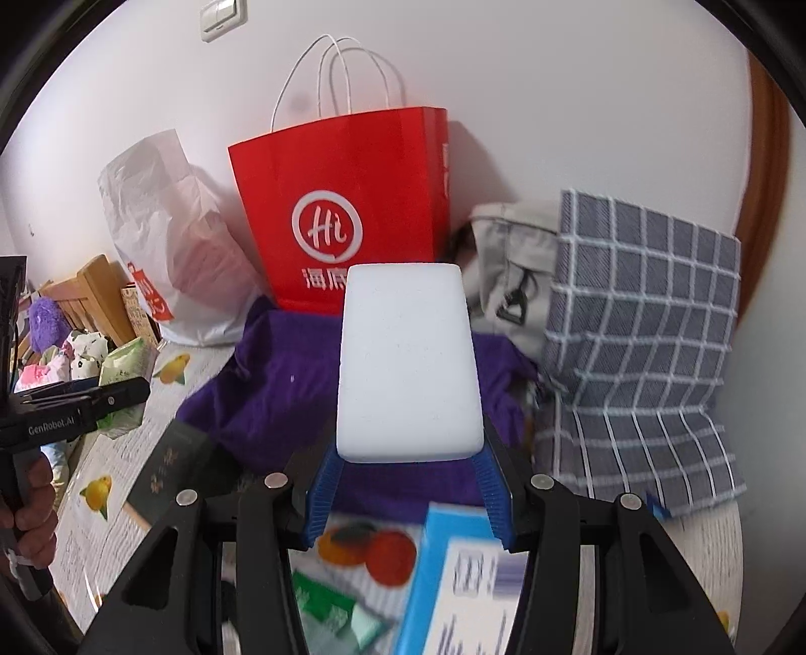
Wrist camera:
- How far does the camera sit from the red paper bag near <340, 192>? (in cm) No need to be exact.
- ~28 centimeters.
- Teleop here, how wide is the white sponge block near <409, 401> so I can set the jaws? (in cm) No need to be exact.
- ~5 centimeters.
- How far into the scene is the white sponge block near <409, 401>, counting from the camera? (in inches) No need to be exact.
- ~4 inches.
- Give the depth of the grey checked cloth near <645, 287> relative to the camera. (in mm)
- ~223 millimeters.
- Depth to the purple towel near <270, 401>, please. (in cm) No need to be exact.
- ~33 centimeters.
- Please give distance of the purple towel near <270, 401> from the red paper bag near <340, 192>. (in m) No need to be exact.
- ~0.24 meters.
